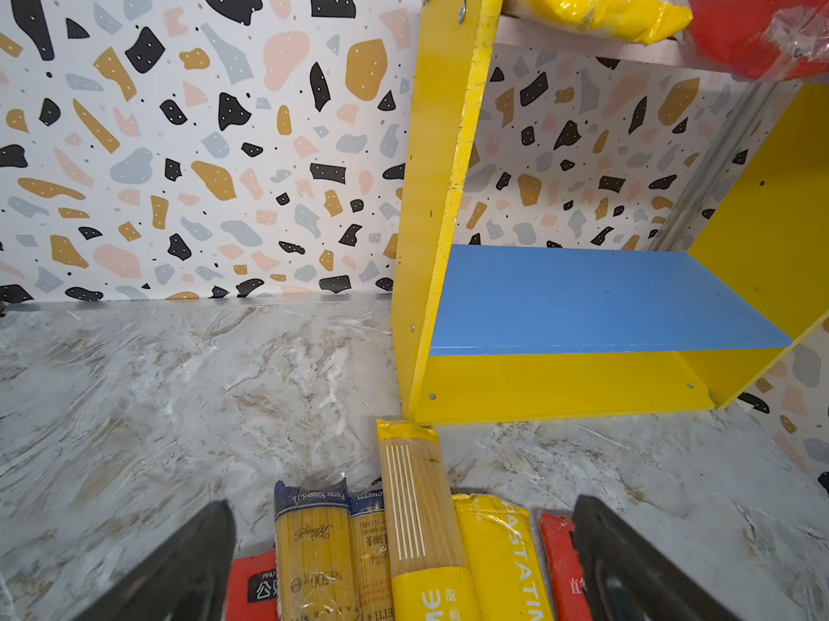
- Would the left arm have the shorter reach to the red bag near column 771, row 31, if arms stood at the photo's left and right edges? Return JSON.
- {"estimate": "no"}
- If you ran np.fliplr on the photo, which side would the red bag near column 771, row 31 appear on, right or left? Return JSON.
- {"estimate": "left"}
